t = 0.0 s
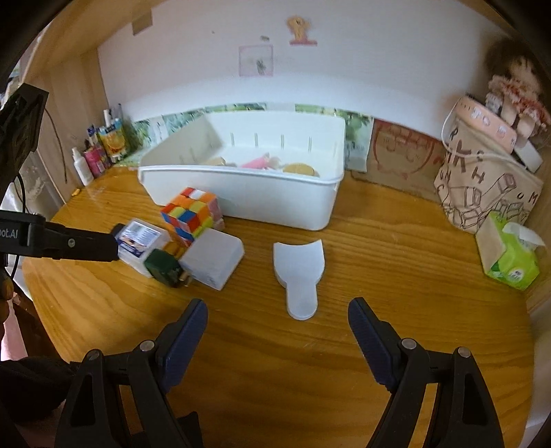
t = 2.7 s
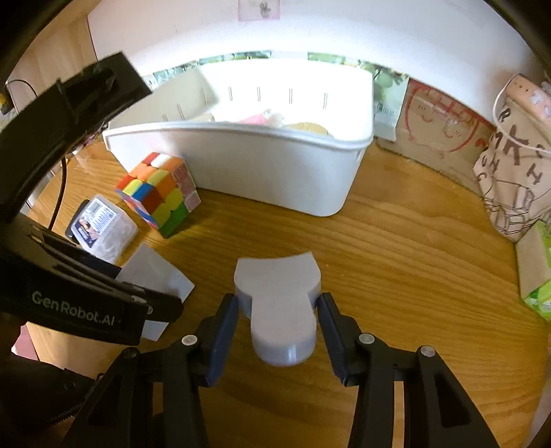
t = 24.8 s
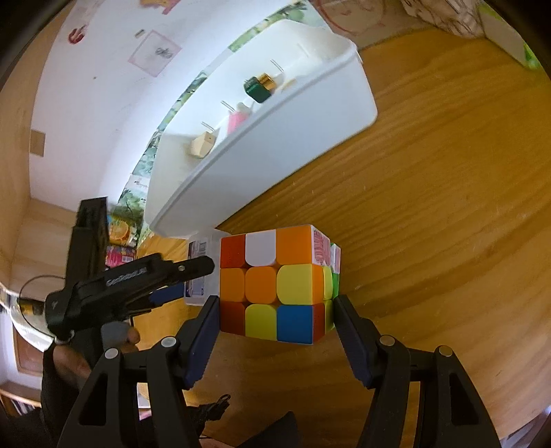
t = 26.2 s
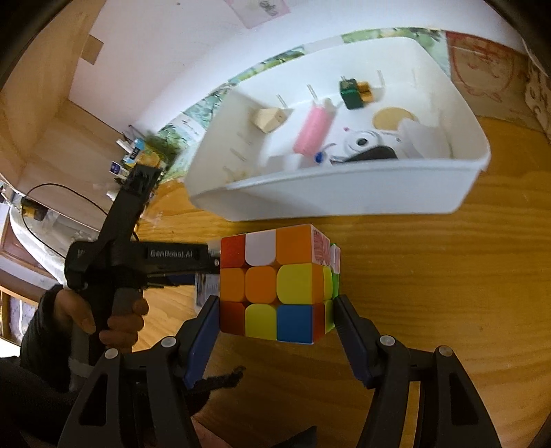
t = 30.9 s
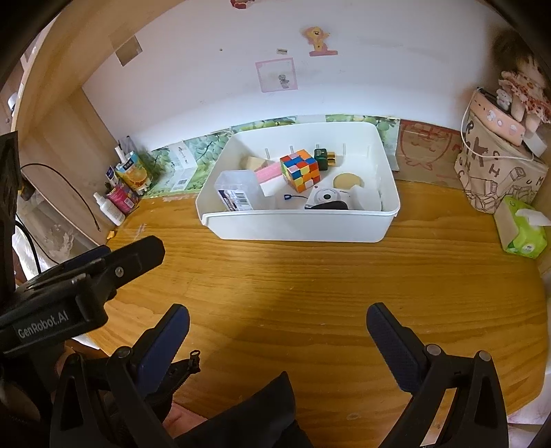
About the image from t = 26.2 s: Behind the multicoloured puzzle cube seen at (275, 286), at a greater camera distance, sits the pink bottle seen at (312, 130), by 15 centimetres.
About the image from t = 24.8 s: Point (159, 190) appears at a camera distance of 29 centimetres.
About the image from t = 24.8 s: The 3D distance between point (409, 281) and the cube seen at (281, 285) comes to 10 centimetres.
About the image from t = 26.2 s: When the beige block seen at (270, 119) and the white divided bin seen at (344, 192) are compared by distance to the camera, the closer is the white divided bin.
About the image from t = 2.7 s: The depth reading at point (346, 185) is 15 centimetres.
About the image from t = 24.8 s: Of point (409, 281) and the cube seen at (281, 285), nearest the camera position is the cube seen at (281, 285).
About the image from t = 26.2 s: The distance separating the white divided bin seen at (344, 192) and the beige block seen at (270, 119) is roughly 23 centimetres.
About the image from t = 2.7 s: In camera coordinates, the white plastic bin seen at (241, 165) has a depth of 16 centimetres.
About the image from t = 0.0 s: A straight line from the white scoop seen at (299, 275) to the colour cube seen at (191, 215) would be 14 centimetres long.
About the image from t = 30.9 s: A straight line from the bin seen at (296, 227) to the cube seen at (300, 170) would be 12 centimetres long.
